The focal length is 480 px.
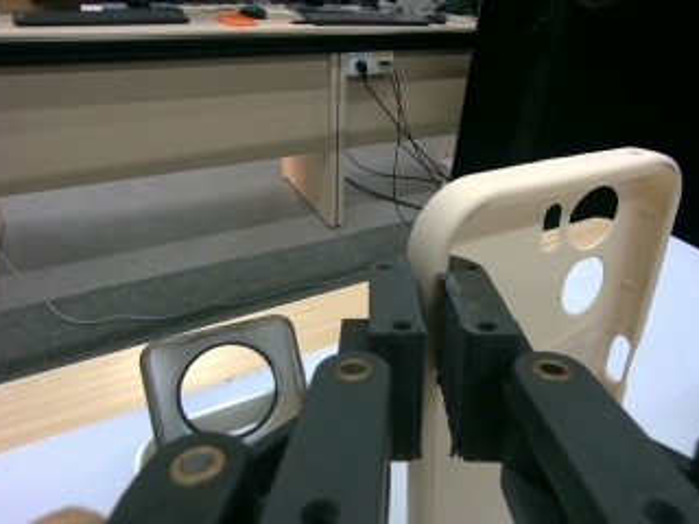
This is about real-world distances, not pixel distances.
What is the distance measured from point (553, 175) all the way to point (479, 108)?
1461mm

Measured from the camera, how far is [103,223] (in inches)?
77.48

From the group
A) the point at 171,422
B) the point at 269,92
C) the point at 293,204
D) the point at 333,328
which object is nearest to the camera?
the point at 171,422

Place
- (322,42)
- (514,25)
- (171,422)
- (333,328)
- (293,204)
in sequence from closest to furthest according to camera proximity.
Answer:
1. (171,422)
2. (333,328)
3. (322,42)
4. (514,25)
5. (293,204)

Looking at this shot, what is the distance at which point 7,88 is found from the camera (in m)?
1.293

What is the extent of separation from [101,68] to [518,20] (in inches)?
45.87

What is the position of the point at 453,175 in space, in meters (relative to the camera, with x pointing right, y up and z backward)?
(0.368, 0.305, -1.655)

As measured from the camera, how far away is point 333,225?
1.953 m

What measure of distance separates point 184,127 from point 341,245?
683 mm

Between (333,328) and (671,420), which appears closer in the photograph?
(671,420)

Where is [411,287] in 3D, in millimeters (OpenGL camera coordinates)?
(13, -5, -95)

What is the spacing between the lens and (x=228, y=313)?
1.513m

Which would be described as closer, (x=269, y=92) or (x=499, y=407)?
(x=499, y=407)

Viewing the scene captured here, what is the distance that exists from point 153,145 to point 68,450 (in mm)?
1329

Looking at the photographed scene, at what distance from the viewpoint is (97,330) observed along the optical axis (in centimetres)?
145.3

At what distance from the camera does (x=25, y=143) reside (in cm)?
138.0

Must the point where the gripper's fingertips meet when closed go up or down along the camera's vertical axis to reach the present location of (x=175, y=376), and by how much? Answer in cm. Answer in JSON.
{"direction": "down", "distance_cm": 5.1}

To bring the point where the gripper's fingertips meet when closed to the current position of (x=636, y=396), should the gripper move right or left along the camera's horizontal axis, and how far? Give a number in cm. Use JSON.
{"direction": "right", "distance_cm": 23.1}

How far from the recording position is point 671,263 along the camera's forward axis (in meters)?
0.561

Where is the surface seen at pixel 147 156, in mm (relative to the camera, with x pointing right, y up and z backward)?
(-629, 332, -1530)

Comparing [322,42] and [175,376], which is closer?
[175,376]

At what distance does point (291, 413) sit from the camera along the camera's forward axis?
26.6 centimetres

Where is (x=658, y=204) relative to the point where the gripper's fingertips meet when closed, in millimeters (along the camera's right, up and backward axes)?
(102, 30, -63)

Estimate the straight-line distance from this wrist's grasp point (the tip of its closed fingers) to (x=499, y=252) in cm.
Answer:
4.7

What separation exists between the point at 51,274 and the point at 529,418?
193.4cm

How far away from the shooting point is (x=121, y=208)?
207.0cm

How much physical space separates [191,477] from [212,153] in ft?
5.447
